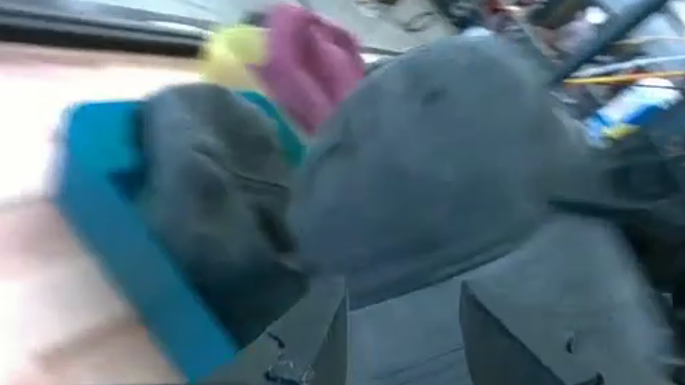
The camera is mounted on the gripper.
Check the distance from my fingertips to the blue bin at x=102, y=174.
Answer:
225 mm
